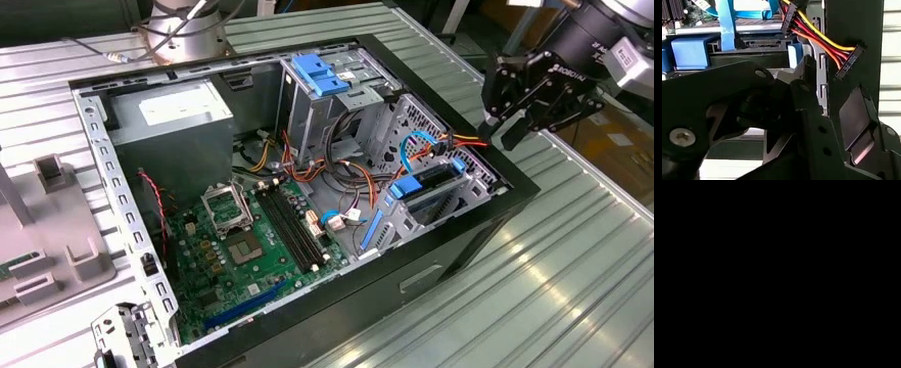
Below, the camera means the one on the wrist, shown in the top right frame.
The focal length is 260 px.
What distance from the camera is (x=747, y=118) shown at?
107 mm

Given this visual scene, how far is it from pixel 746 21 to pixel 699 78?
15.2 centimetres

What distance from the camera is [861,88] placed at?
143 mm

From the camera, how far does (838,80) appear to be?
0.18 meters

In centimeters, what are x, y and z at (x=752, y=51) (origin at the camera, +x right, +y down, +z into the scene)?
(-2.2, -2.9, 20.5)

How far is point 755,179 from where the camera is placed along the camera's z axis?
2.83 inches

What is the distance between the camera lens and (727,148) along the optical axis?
0.717ft

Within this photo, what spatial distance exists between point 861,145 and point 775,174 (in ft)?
0.19

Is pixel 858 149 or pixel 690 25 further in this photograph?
pixel 690 25

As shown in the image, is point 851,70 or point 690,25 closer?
point 851,70

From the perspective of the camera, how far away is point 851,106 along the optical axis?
0.14 m

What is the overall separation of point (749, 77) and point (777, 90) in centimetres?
1.4

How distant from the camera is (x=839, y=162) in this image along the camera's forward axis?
7.8cm

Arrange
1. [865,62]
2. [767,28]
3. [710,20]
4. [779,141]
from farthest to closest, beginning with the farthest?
[710,20] → [767,28] → [865,62] → [779,141]

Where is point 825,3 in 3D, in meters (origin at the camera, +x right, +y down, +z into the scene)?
(0.027, -0.054, 0.163)

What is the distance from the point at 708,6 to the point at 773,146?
222 millimetres

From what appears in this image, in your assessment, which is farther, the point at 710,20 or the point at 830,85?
the point at 710,20

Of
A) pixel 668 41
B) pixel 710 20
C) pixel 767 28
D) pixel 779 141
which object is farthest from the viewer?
pixel 710 20

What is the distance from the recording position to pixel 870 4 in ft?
0.51

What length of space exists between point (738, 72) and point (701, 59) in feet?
0.38

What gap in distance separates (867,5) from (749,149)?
139 millimetres

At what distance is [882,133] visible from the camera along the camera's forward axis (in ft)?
0.36

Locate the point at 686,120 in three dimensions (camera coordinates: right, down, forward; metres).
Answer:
(-0.026, 0.009, 0.076)
